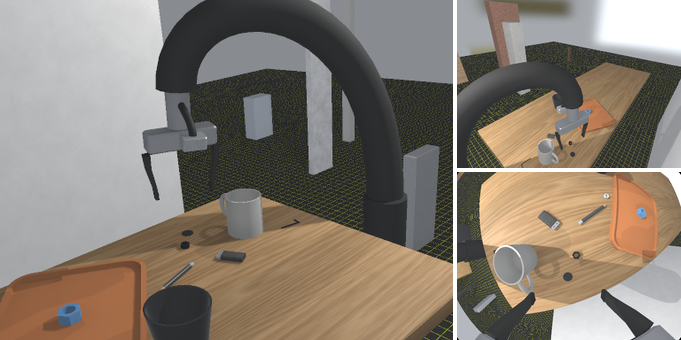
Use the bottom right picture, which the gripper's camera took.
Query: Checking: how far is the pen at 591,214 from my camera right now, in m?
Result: 0.182
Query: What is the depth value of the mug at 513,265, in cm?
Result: 18.2
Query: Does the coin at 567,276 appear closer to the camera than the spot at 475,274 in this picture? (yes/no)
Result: yes
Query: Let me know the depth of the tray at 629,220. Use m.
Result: 0.195
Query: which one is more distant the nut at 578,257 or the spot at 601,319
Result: spot at 601,319
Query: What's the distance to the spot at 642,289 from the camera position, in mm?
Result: 404
